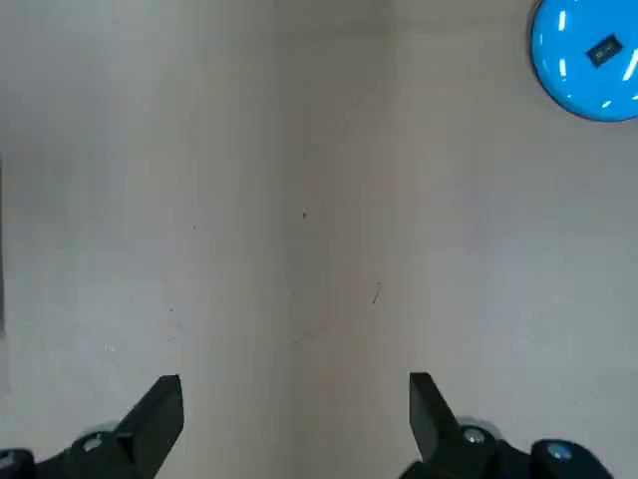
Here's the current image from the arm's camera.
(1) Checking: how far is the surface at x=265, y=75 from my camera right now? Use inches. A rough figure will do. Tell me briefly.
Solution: From the viewpoint of this photo, the surface at x=265, y=75 is 14 inches away.
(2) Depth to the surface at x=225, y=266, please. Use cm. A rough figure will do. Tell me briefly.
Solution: From the lens, the surface at x=225, y=266 is about 36 centimetres away.
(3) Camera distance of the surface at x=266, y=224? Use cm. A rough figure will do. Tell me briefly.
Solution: From the lens, the surface at x=266, y=224 is about 35 centimetres away.
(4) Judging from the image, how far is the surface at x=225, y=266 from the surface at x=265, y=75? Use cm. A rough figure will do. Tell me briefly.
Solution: The surface at x=265, y=75 lies at a distance from the surface at x=225, y=266 of about 18 centimetres.
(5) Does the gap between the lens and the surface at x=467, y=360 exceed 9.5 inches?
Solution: yes
